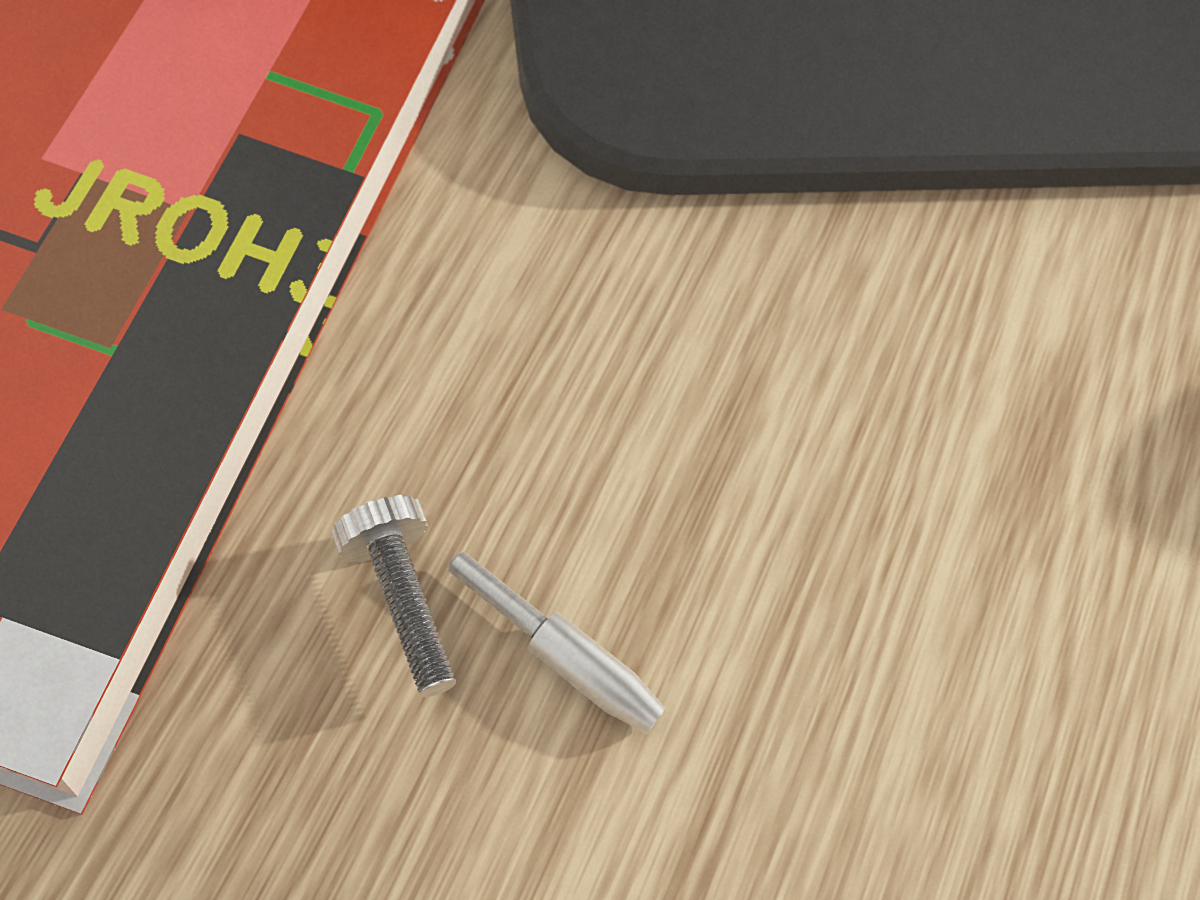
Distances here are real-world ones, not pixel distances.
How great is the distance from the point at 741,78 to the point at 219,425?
0.390 ft

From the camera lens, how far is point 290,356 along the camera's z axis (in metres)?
0.24

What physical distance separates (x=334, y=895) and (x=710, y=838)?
56mm

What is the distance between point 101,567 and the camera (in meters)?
0.20

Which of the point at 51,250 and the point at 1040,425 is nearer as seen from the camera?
the point at 51,250

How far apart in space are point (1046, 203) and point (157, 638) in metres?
0.18

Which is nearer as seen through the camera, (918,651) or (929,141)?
(918,651)

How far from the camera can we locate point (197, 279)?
228mm

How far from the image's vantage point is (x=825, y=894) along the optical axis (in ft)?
0.71

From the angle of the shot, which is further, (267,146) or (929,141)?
(929,141)

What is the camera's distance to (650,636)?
0.756ft

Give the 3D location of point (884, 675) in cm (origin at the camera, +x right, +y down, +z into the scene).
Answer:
(4.6, 3.6, 23.3)

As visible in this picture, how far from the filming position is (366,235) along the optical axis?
0.26 m

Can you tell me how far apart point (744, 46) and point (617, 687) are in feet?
0.42

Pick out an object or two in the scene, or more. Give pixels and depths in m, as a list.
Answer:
- bolt (389, 556): 0.220 m

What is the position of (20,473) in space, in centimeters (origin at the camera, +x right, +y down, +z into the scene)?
(-8.4, 0.3, 21.0)

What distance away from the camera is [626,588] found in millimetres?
234

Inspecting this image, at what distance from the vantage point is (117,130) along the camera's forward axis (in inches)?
9.38
